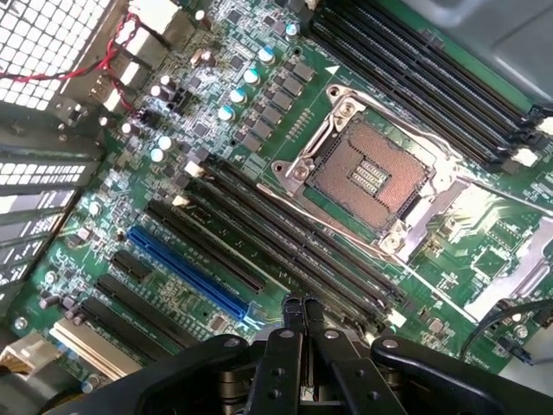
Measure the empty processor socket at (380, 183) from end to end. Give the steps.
Real size ~ 5.9 cm
Endpoints: (331, 146), (408, 205)
Size in pixels = sqrt((408 - 331)**2 + (205 - 146)**2) = 97 px
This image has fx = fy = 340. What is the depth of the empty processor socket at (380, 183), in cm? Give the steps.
Depth = focal length * real size / size in pixels = 340 * 5.9 / 97 = 20.7 cm
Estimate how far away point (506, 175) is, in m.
0.200
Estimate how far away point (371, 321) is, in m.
0.207
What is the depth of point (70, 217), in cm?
22.6
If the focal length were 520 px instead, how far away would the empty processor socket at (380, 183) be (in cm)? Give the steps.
Depth = focal length * real size / size in pixels = 520 * 5.9 / 97 = 31.6 cm
